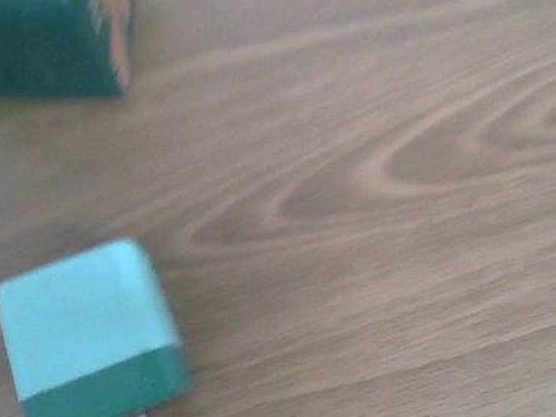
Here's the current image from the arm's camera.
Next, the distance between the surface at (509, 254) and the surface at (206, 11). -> It comes to 13.0 cm.
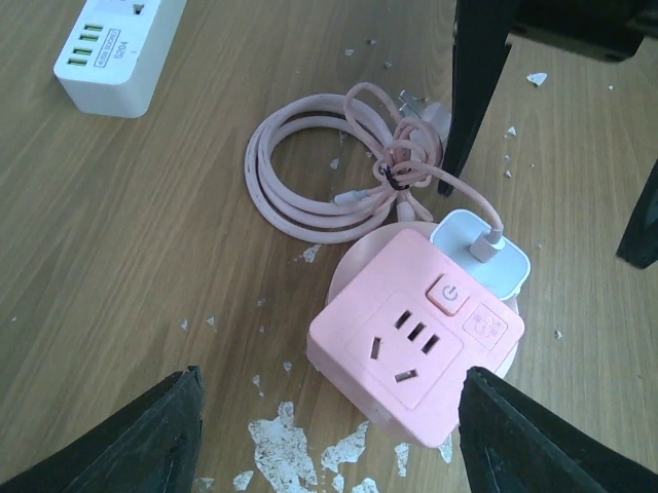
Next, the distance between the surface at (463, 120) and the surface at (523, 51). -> It comes to 23.8 cm.
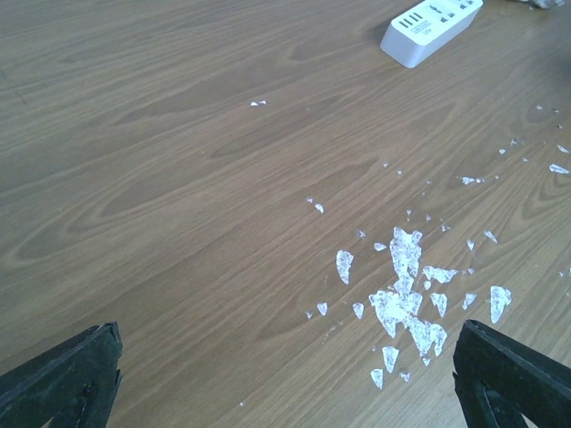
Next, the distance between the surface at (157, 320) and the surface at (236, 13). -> It comes to 34.6 cm.
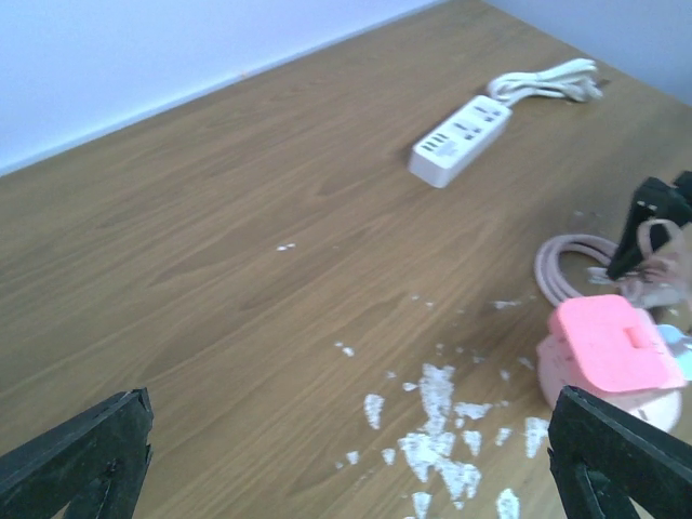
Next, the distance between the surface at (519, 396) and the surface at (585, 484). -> It comes to 29.3 cm.
